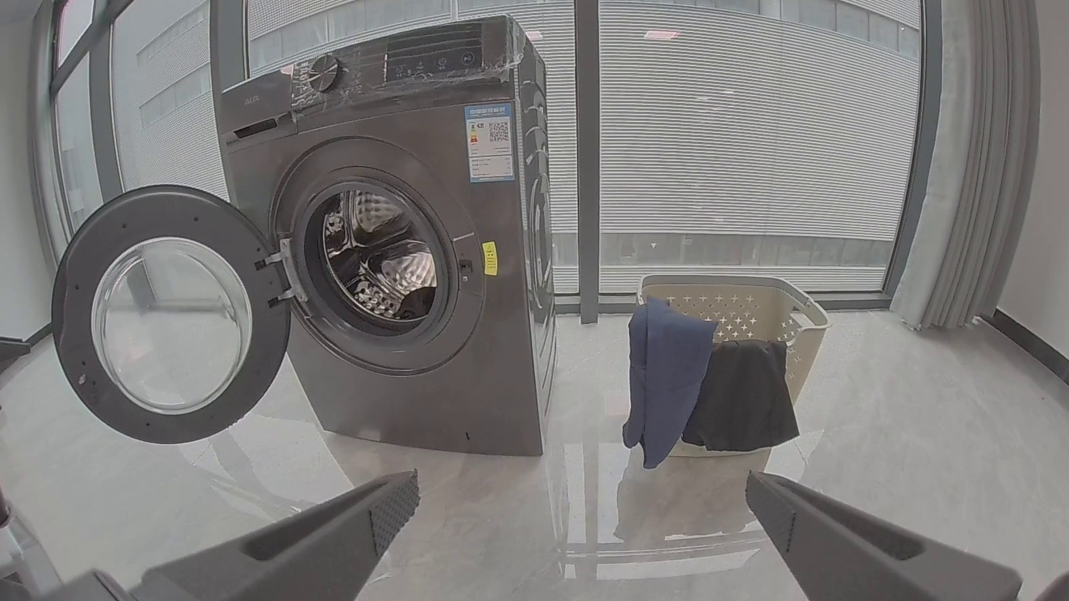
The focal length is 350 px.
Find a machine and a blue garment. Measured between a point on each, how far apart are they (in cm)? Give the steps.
Machine: pixel (388, 223), depth: about 84.0 cm
Blue garment: pixel (670, 343), depth: about 56.5 cm
Gap across the image: about 68.8 cm
Depth gap = 84.0 - 56.5 = 27.5 cm
Distance = sqrt(gap across the image^2 + depth gap^2) = sqrt(68.8^2 + 27.5^2) = 74.1 cm
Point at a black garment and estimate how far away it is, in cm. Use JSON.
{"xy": [743, 408], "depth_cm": 59.8}
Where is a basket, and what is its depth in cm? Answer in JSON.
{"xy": [747, 307], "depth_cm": 81.8}
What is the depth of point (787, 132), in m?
1.14
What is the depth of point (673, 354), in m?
0.56
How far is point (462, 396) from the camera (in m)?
0.67
